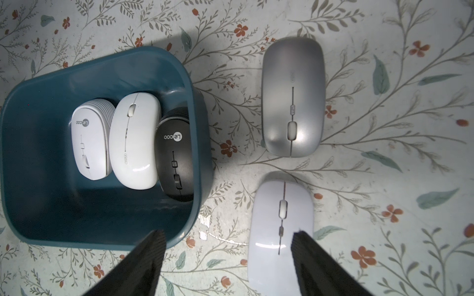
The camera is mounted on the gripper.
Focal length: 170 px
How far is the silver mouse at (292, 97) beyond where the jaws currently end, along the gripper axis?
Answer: 9.1 cm
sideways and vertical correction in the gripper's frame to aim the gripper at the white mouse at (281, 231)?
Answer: 4.6 cm right, then 4.6 cm down
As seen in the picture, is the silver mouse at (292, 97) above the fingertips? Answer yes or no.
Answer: yes
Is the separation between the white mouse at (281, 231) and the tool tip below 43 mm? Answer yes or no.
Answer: no
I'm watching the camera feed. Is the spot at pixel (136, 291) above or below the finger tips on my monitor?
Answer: below
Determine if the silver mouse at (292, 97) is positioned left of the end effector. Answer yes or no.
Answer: no
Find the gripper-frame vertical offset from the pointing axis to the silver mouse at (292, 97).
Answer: 5.6 cm up
